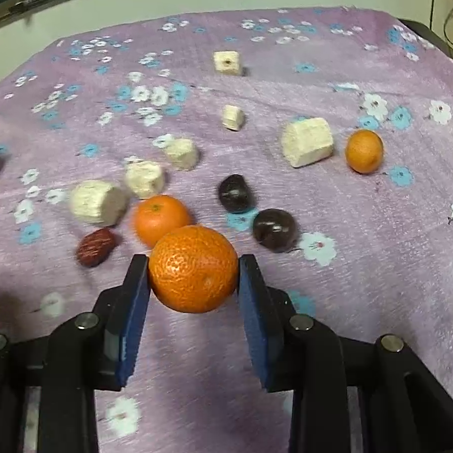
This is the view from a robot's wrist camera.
In a horizontally flipped copy of this photo, is the small orange at pixel (364, 152) to the left or right of the wrinkled red date at pixel (96, 247)? Return JSON.
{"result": "left"}
Suppose the camera faces due south. Is the small orange at pixel (364, 152) on the east or west side of the middle-sized orange at pixel (161, 219)? Return JSON.
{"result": "west"}
Which way should the camera pan to bring the pale chunky block at pixel (307, 143) to the middle of the frame: left or right? Return JSON.
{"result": "right"}
Which side should I shove the wrinkled red date at pixel (96, 247) from, right or left, so it slides out of the frame across the closer side edge? Return JSON.
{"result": "right"}
